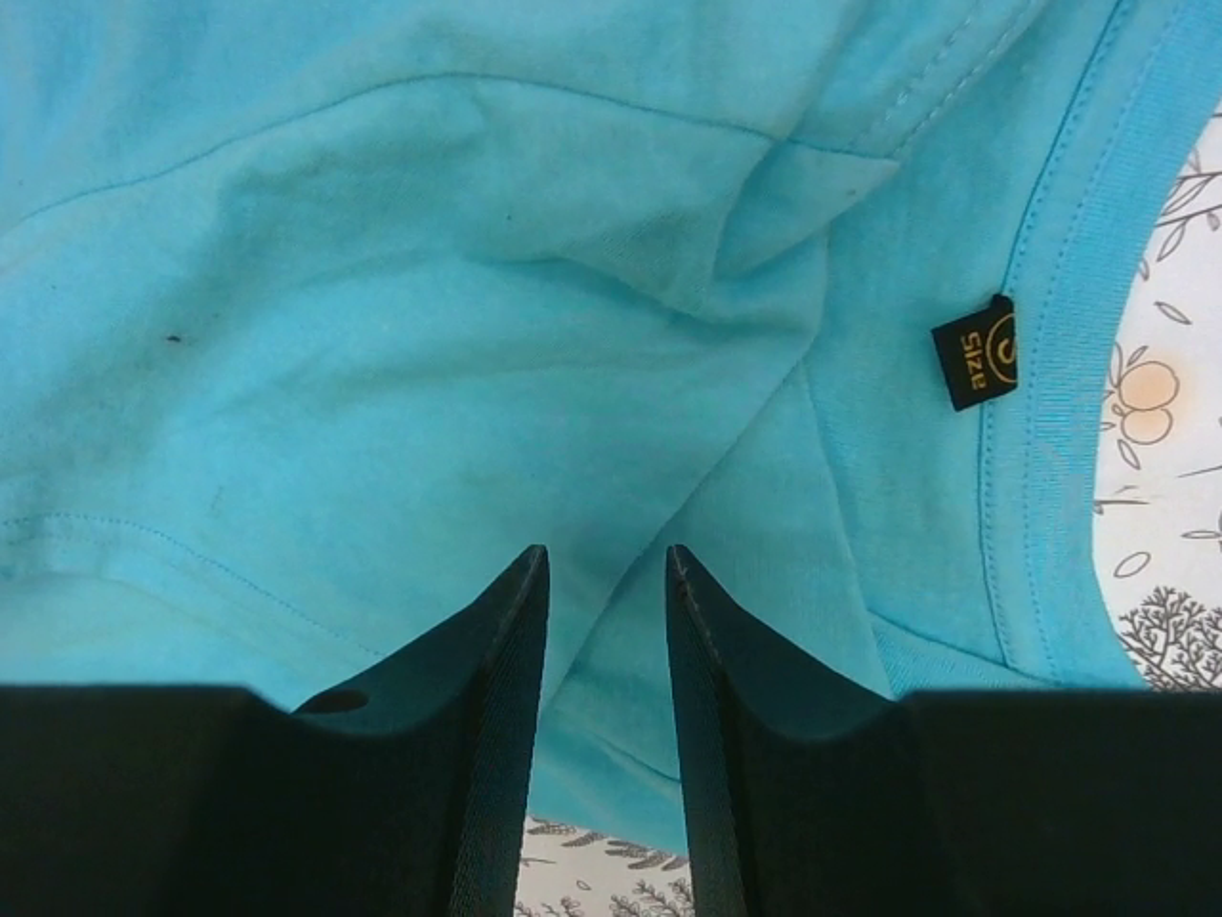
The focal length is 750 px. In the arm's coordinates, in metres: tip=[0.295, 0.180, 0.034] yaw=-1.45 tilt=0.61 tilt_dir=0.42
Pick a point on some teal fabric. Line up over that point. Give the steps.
Teal fabric: at (392, 295)
Going straight down, the gripper lands at: (621, 531)
Gap right in the picture ≈ -0.048 m
Gap up in the picture ≈ 0.051 m
Picture right, in the arm's axes = (cos(yaw), sin(yaw)) = (cos(-1.45), sin(-1.45)) = (0.121, -0.993)
Picture up, in the arm's axes = (-sin(yaw), cos(yaw)) = (0.993, 0.121)
Move = gap right × picture right + gap up × picture up = -0.048 × (0.121, -0.993) + 0.051 × (0.993, 0.121) = (0.045, 0.054) m
New position = tip + move = (0.295, 0.180) + (0.045, 0.054) = (0.340, 0.234) m
Length of the move = √(0.045² + 0.054²) = 0.070 m
Lined up already (within 0.02 m)? 0.070 ≥ 0.02, so no
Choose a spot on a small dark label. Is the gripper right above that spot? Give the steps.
Small dark label: at (978, 354)
Going straight down, the gripper lands at: (621, 531)
Gap right in the picture ≈ 0.067 m
Gap up in the picture ≈ 0.042 m
Picture right, in the arm's axes = (cos(yaw), sin(yaw)) = (cos(-1.45), sin(-1.45)) = (0.121, -0.993)
Picture up, in the arm's axes = (-sin(yaw), cos(yaw)) = (0.993, 0.121)
Move = gap right × picture right + gap up × picture up = 0.067 × (0.121, -0.993) + 0.042 × (0.993, 0.121) = (0.050, -0.061) m
New position = tip + move = (0.295, 0.180) + (0.050, -0.061) = (0.345, 0.119) m
Length of the move = √(0.050² + (-0.061)²) = 0.079 m
Lined up (within 0.02 m)? 0.079 ≥ 0.02, so no
